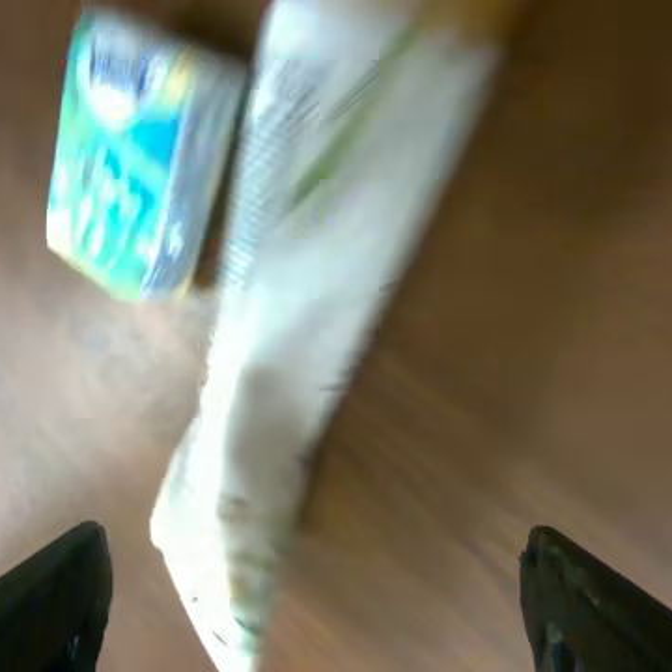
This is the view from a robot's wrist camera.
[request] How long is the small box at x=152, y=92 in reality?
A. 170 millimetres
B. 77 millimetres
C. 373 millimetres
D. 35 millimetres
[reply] B. 77 millimetres
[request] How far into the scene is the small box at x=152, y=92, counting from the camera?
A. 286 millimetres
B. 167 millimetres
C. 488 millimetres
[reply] B. 167 millimetres
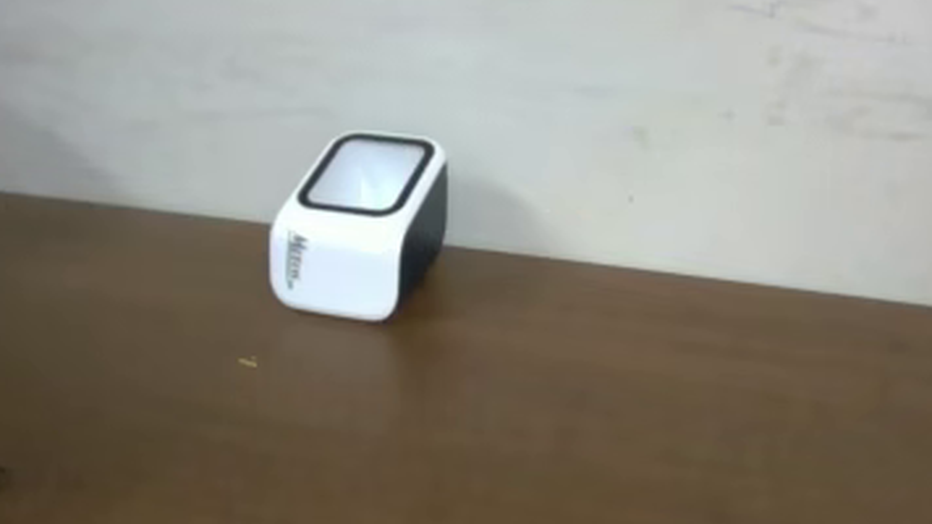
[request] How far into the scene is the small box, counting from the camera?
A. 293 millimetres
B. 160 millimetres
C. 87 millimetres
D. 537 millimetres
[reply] D. 537 millimetres
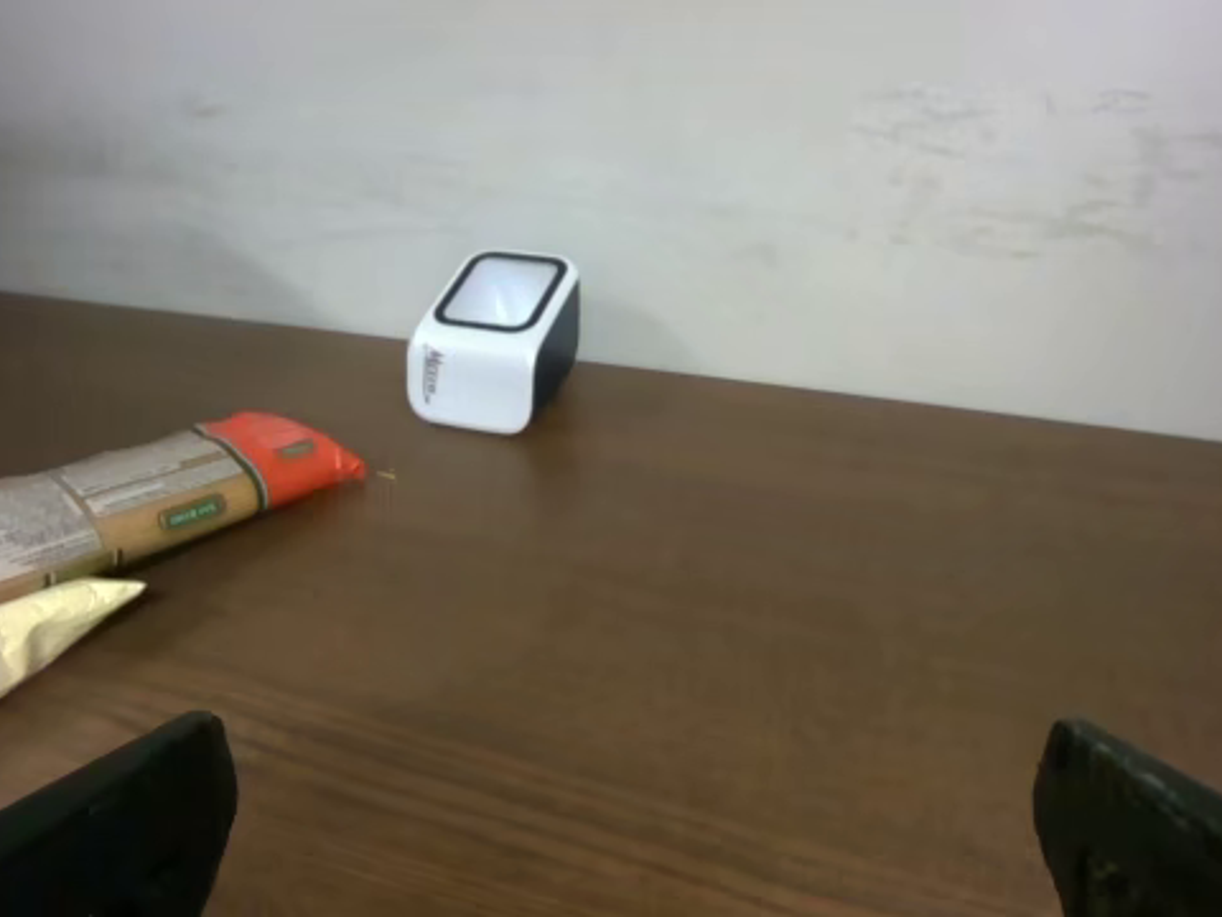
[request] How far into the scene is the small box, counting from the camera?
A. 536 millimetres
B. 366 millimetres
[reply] A. 536 millimetres
